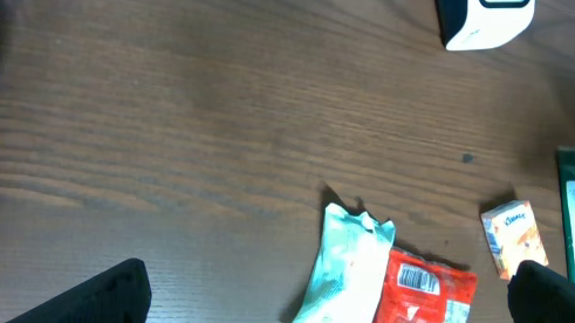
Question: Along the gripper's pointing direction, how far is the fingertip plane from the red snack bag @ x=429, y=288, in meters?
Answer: approximately 0.197 meters

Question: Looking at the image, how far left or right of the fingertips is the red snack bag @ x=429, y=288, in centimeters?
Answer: right: 9.9 centimeters

